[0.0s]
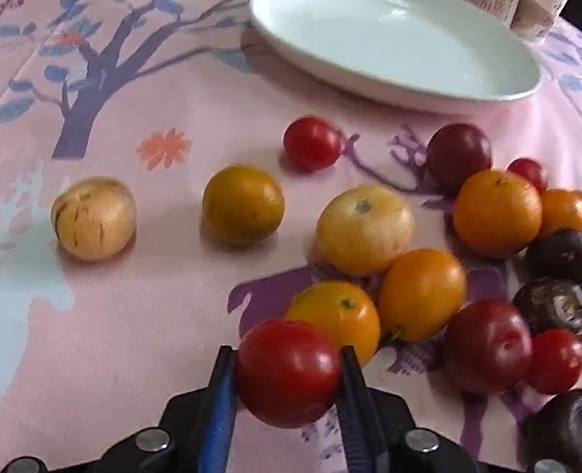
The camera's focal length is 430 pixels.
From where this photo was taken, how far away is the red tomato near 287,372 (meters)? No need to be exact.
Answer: 0.11
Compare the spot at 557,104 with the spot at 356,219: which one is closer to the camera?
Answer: spot at 356,219
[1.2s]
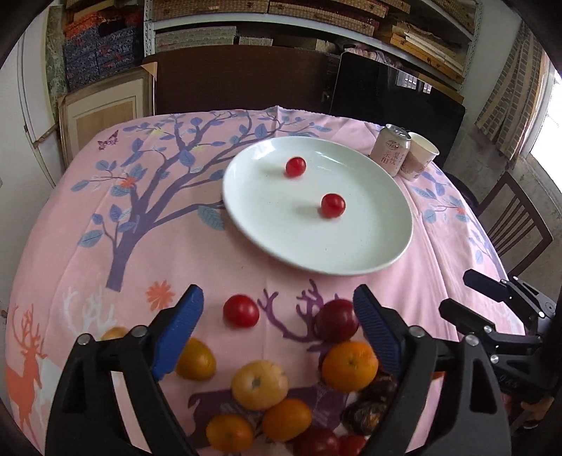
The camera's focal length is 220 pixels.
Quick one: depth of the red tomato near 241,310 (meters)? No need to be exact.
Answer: 0.17
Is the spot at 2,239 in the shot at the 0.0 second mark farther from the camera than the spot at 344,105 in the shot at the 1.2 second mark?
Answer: no
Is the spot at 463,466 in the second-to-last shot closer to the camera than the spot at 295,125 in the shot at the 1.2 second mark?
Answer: yes
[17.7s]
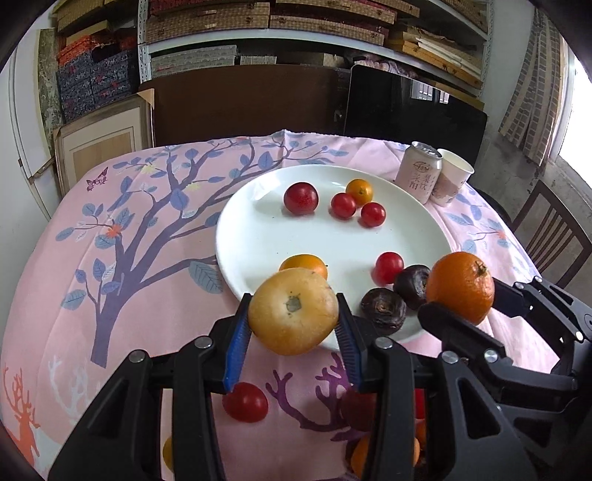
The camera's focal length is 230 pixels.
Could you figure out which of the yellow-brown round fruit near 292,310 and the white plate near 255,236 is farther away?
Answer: white plate
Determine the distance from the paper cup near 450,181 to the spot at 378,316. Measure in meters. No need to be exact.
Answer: 0.28
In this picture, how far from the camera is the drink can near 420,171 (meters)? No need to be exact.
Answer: 0.28
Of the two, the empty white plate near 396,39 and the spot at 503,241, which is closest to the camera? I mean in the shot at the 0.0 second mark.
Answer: spot at 503,241
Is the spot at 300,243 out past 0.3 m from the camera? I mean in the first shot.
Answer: no
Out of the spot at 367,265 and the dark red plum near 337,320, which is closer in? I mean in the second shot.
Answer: dark red plum near 337,320
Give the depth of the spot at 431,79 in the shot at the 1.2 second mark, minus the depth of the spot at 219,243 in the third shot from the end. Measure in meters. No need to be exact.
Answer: 0.57
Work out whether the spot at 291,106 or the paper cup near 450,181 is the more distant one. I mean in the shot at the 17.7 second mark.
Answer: spot at 291,106
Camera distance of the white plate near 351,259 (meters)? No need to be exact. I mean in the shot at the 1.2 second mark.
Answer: 0.23
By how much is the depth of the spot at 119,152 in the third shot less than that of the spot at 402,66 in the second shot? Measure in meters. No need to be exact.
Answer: 0.12
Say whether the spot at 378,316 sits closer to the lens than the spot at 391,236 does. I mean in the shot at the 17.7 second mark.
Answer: yes
